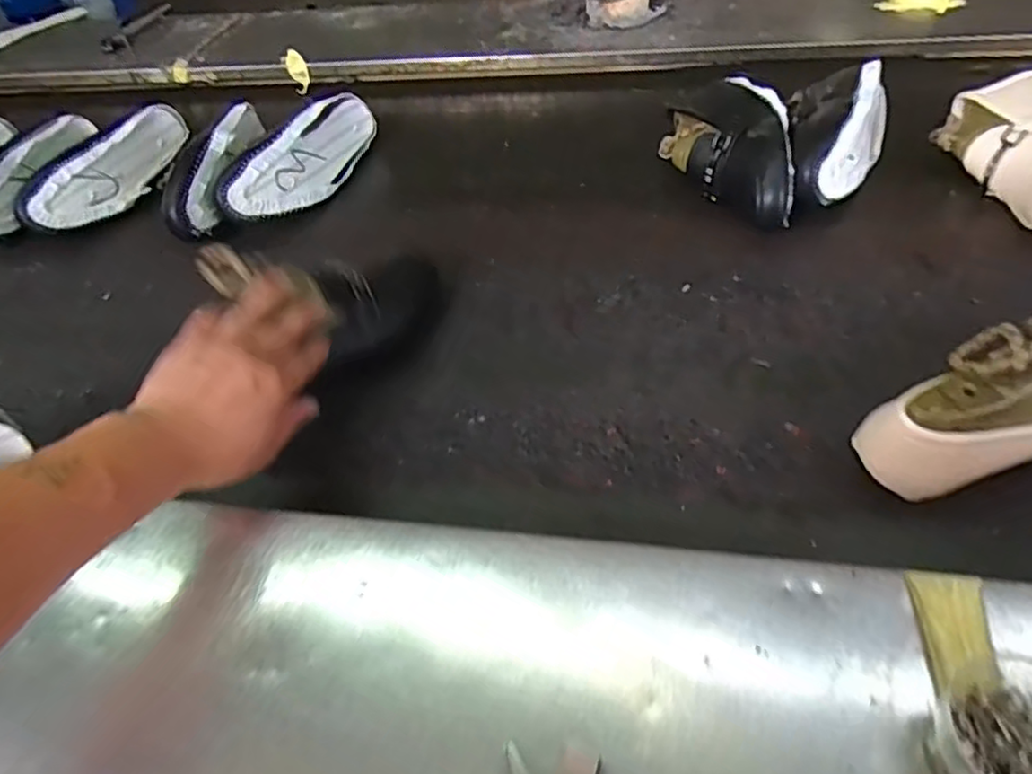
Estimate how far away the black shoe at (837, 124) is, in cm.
64.7
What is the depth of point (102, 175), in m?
0.74
